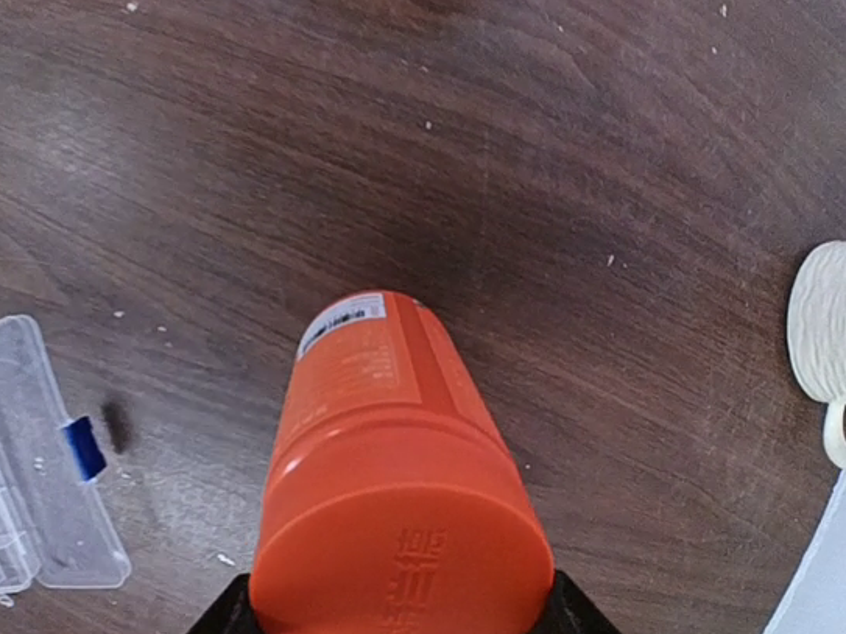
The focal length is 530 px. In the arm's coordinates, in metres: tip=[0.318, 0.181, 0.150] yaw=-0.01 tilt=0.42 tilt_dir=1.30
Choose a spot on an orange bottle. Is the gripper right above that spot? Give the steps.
Orange bottle: pixel (388, 461)
Spot straight below the gripper: (401, 599)
Offset right in the picture ≈ -0.002 m
Offset up in the picture ≈ 0.032 m
Picture right, in the arm's axes = (cos(yaw), sin(yaw)) = (cos(-0.01), sin(-0.01)) = (1.000, -0.010)
Picture up, in the arm's axes = (-sin(yaw), cos(yaw)) = (0.010, 1.000)
Move = offset right · picture right + offset up · picture up = -0.002 · (1.000, -0.010) + 0.032 · (0.010, 1.000) = (-0.002, 0.032) m
Goal = tip + move = (0.318, 0.181) + (-0.002, 0.032) = (0.316, 0.213) m
Length of the move = √((-0.002)² + 0.032²) = 0.032 m
Lined up (within 0.02 m)? 0.032 ≥ 0.02, so no
